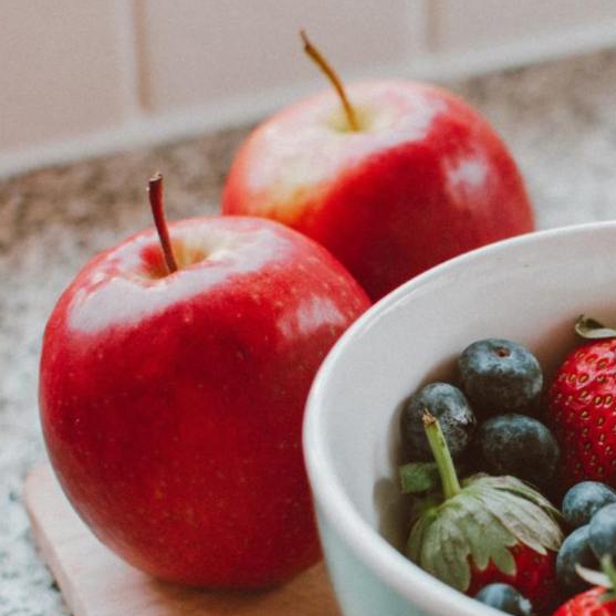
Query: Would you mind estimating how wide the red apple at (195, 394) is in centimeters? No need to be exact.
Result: Around 7 centimetres, I'd say.
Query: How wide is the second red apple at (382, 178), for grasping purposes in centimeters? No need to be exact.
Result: I'd estimate 7 centimetres.
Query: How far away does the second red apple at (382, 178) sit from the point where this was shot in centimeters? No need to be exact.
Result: Roughly 49 centimetres.
